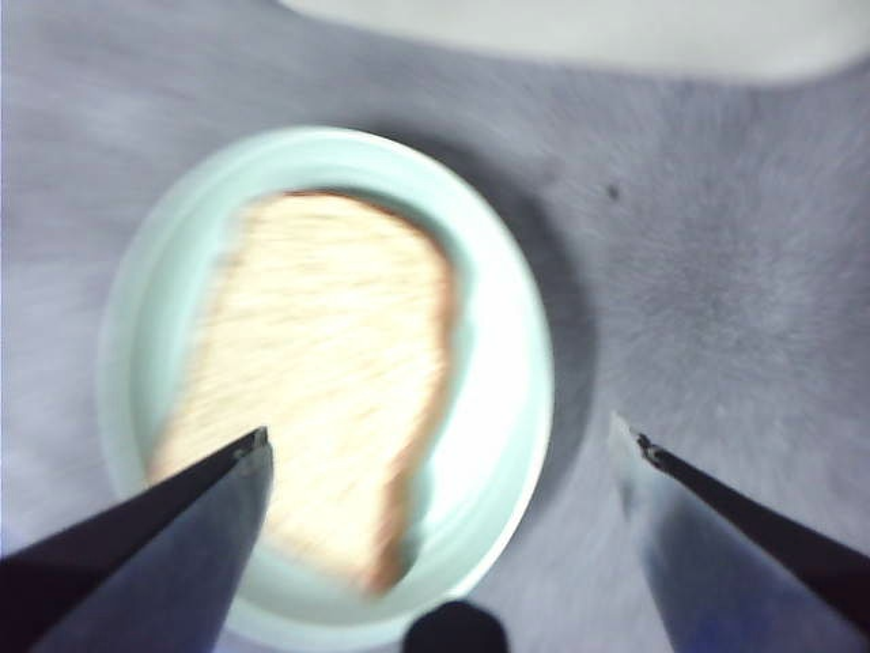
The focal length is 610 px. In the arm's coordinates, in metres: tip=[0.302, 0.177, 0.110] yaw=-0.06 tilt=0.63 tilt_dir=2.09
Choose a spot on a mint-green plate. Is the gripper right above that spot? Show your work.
Mint-green plate: at (476, 482)
Spot straight below the gripper: (529, 433)
Offset right in the image ≈ -0.023 m
Offset up in the image ≈ -0.018 m
Image right, in the arm's axes = (cos(yaw), sin(yaw)) = (cos(-0.06), sin(-0.06)) = (0.998, -0.060)
Image up, in the arm's axes = (-sin(yaw), cos(yaw)) = (0.060, 0.998)
Move = offset right · image right + offset up · image up = -0.023 · (0.998, -0.060) + (-0.018) · (0.060, 0.998) = (-0.024, -0.017) m
Goal = tip + move = (0.302, 0.177) + (-0.024, -0.017) = (0.278, 0.160) m
Distance to move = √((-0.024)² + (-0.017)²) = 0.029 m
Lined up (within 0.02 m)? 0.029 ≥ 0.02, so no
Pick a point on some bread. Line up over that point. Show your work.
Bread: at (321, 347)
Spot straight below the gripper: (529, 433)
Offset right in the image ≈ -0.079 m
Offset up in the image ≈ 0.031 m
Image right, in the arm's axes = (cos(yaw), sin(yaw)) = (cos(-0.06), sin(-0.06)) = (0.998, -0.060)
Image up, in the arm's axes = (-sin(yaw), cos(yaw)) = (0.060, 0.998)
Move = offset right · image right + offset up · image up = -0.079 · (0.998, -0.060) + 0.031 · (0.060, 0.998) = (-0.077, 0.036) m
Goal = tip + move = (0.302, 0.177) + (-0.077, 0.036) = (0.225, 0.213) m
Distance to move = √((-0.077)² + 0.036²) = 0.085 m
Lined up to begin with (within 0.02 m)? 0.085 ≥ 0.02, so no
